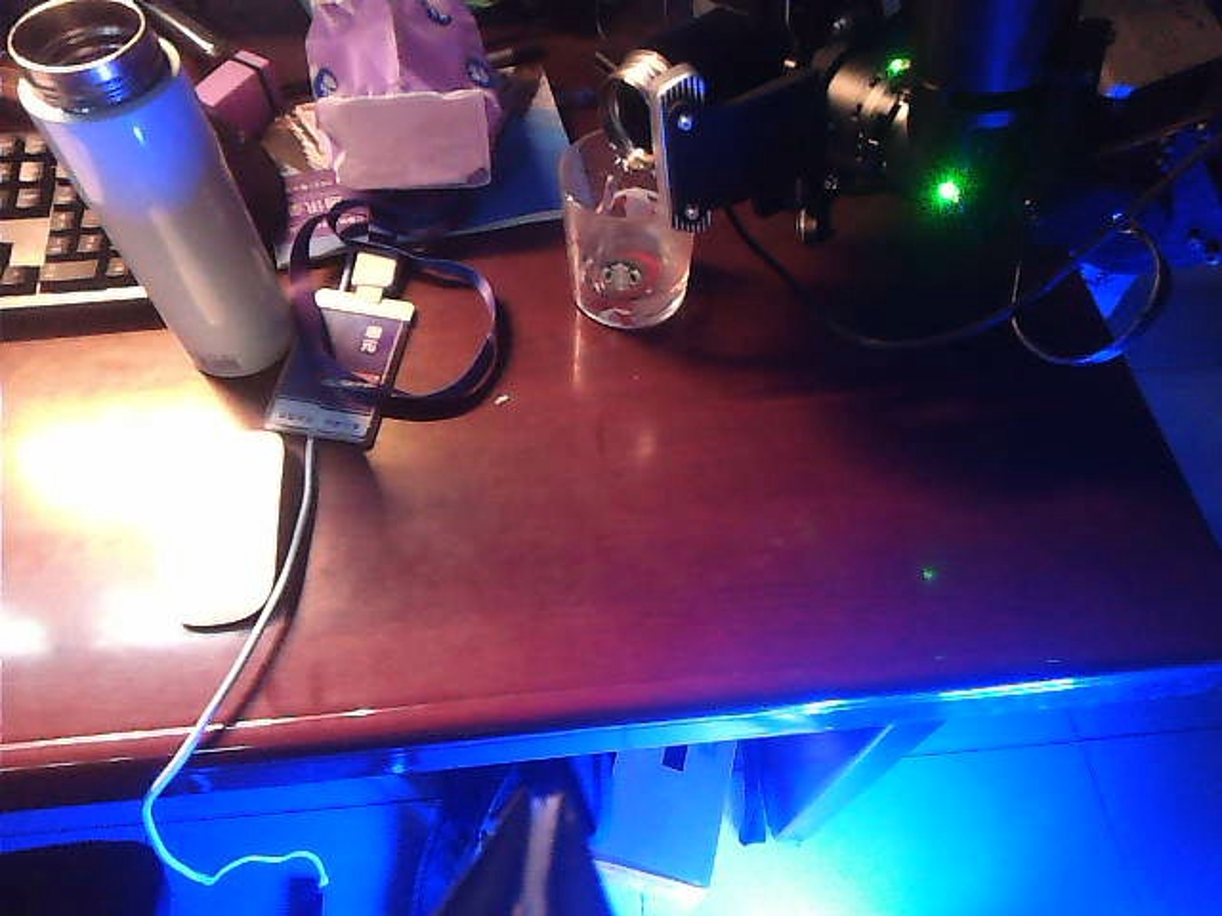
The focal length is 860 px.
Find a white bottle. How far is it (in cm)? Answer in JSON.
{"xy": [104, 90], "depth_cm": 35.6}
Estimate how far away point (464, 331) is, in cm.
53.3
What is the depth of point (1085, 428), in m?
0.501
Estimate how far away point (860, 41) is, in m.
0.394
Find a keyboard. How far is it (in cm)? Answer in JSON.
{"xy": [58, 252], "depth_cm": 52.7}
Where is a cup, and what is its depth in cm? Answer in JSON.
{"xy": [631, 262], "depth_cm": 48.6}
